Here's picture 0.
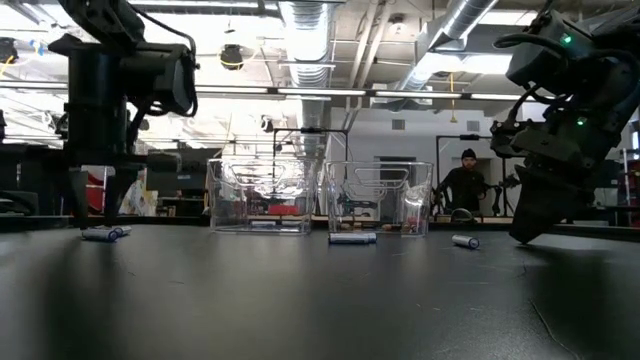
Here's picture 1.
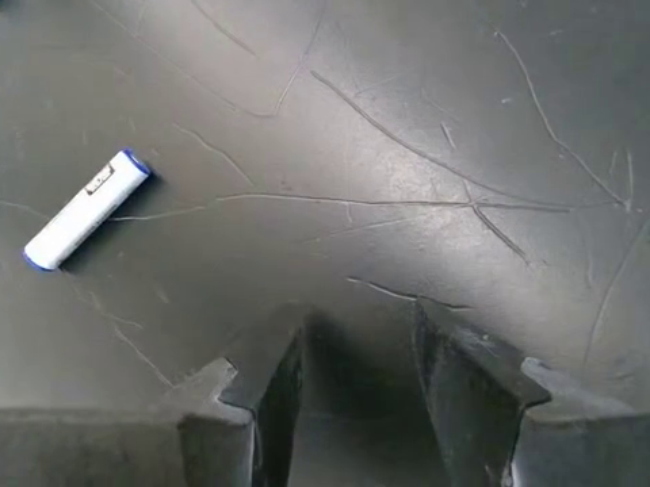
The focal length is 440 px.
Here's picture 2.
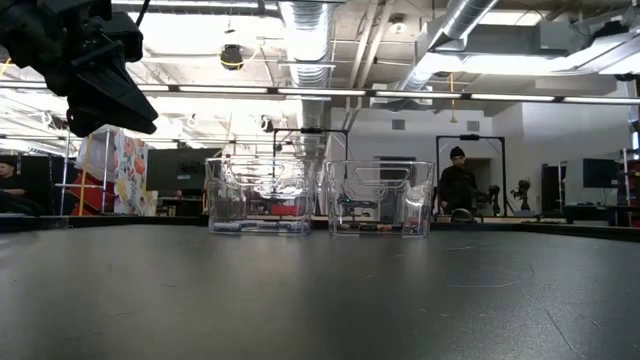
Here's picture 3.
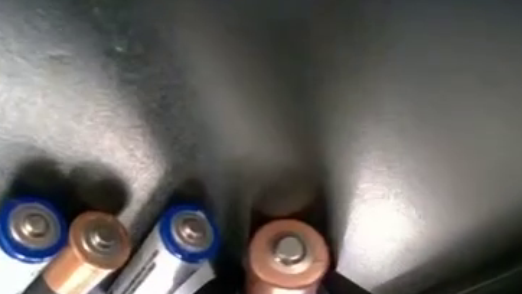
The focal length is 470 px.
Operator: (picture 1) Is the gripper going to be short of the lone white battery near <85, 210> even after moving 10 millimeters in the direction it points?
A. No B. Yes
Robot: B
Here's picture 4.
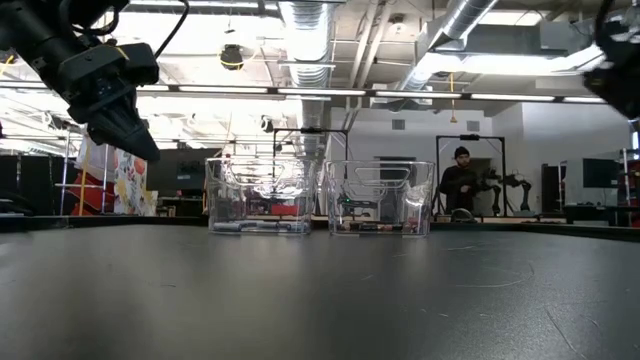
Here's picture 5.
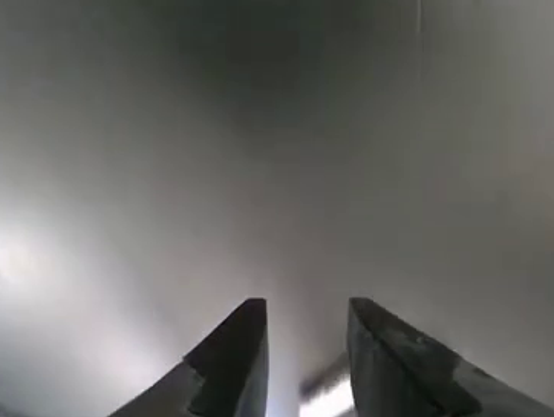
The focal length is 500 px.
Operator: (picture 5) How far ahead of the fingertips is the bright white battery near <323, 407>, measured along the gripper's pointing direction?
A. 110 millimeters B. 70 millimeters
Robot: B
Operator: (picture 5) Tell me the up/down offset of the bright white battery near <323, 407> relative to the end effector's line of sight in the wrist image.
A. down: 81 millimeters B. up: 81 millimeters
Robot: A
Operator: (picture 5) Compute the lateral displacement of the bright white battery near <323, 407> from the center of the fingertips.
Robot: right: 18 millimeters
